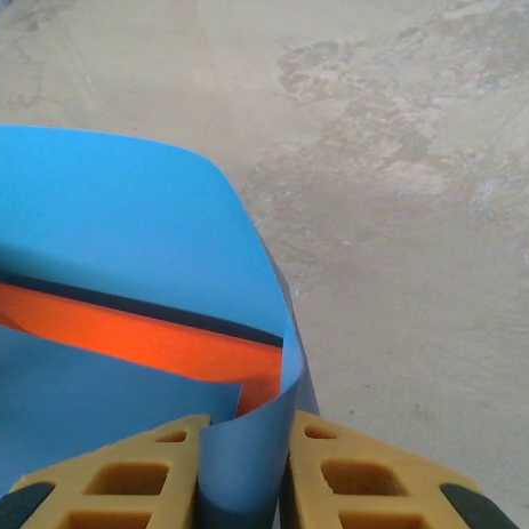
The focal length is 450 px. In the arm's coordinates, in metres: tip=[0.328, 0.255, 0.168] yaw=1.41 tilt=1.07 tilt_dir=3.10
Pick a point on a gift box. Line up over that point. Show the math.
Gift box: pixel (133, 334)
Spot straight below the gripper: (316, 514)
Gap right in the picture ≈ -0.033 m
Gap up in the picture ≈ 0.030 m
Picture right, in the arm's axes = (cos(yaw), sin(yaw)) = (cos(1.41), sin(1.41)) = (0.160, 0.987)
Picture up, in the arm's axes = (-sin(yaw), cos(yaw)) = (-0.987, 0.160)
Move = gap right × picture right + gap up × picture up = -0.033 × (0.160, 0.987) + 0.030 × (-0.987, 0.160) = (-0.035, -0.028) m
New position = tip + move = (0.328, 0.255) + (-0.035, -0.028) = (0.293, 0.227) m
Distance to move = √((-0.035)² + (-0.028)²) = 0.045 m
Already lined up (within 0.02 m)? 0.045 ≥ 0.02, so no
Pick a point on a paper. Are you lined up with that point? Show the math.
Paper: pixel (75, 206)
Spot straight below the gripper: (316, 514)
Gap right in the picture ≈ -0.041 m
Gap up in the picture ≈ 0.054 m
Picture right, in the arm's axes = (cos(yaw), sin(yaw)) = (cos(1.41), sin(1.41)) = (0.160, 0.987)
Picture up, in the arm's axes = (-sin(yaw), cos(yaw)) = (-0.987, 0.160)
Move = gap right × picture right + gap up × picture up = -0.041 × (0.160, 0.987) + 0.054 × (-0.987, 0.160) = (-0.060, -0.032) m
New position = tip + move = (0.328, 0.255) + (-0.060, -0.032) = (0.268, 0.223) m
Distance to move = √((-0.060)² + (-0.032)²) = 0.068 m
Lined up (within 0.02 m)? 0.068 ≥ 0.02, so no
